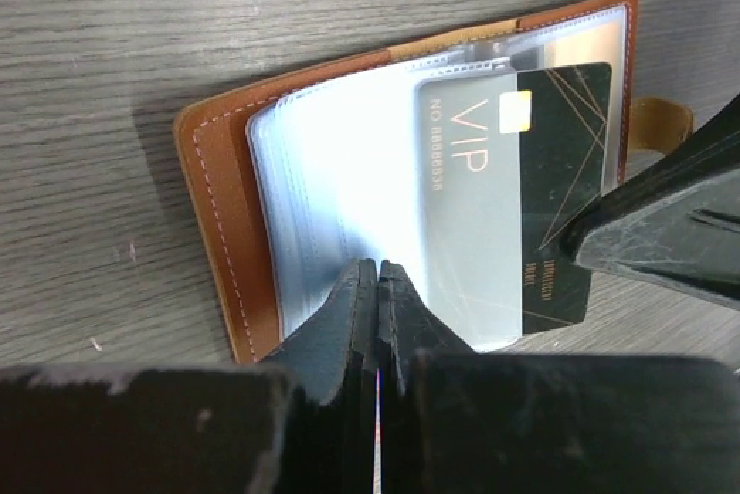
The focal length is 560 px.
Assuming the card holder seen at (210,128) does not move, does the gripper need to slide leftward to line up with it? (yes/no)
Answer: Yes.
quick one: does the card holder seen at (210,128) move right or left to get to the grey-green VIP card?
Answer: Right.
